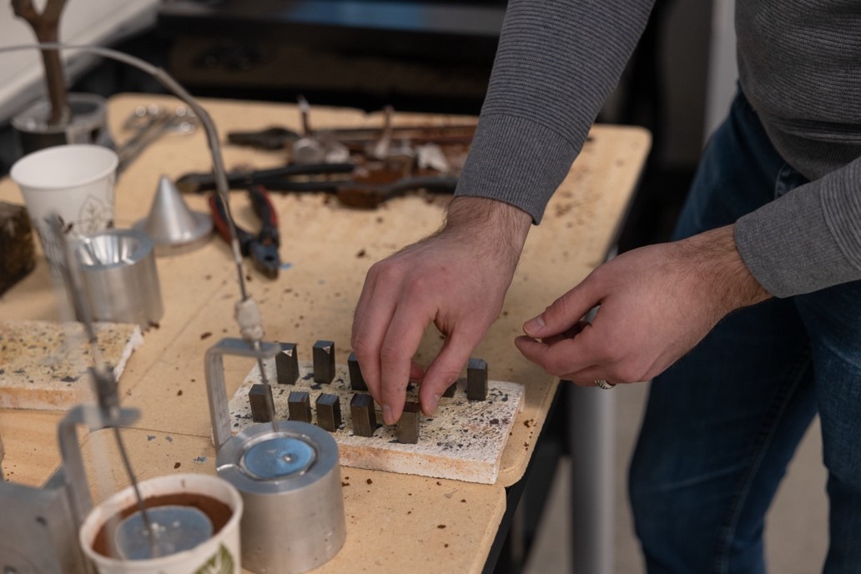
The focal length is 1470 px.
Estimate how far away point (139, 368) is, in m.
1.162
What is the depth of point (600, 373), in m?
1.055
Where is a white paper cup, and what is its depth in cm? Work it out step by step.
Position in the image: (67, 189)
Edge pixels: (31, 219), (114, 153)
Size in pixels = sqrt((114 - 31)**2 + (219 - 153)**2) = 106 px
Physical size ~ 9.1 cm
Distance = focal length * physical size / size in pixels = 1470 * 9.1 / 106 = 126.2 cm
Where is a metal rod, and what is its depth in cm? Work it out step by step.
Position in the image: (99, 370)
Edge pixels: (55, 217), (153, 555)
Size in pixels = sqrt((153 - 55)**2 + (555 - 217)**2) = 352 px
Physical size ~ 21.0 cm
Distance = focal length * physical size / size in pixels = 1470 * 21.0 / 352 = 87.7 cm
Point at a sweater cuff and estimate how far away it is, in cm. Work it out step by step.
Position in the image: (516, 163)
Edge pixels: (465, 163), (570, 164)
Size in pixels = sqrt((570 - 465)**2 + (164 - 163)**2) = 105 px
Physical size ~ 8.0 cm
Distance = focal length * physical size / size in pixels = 1470 * 8.0 / 105 = 112.0 cm
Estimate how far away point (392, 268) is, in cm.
106.5
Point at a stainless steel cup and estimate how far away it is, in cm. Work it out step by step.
Position in the image: (67, 132)
Edge pixels: (15, 130), (107, 118)
Size in pixels = sqrt((107 - 15)**2 + (130 - 118)**2) = 93 px
Physical size ~ 9.2 cm
Distance = focal length * physical size / size in pixels = 1470 * 9.2 / 93 = 145.4 cm
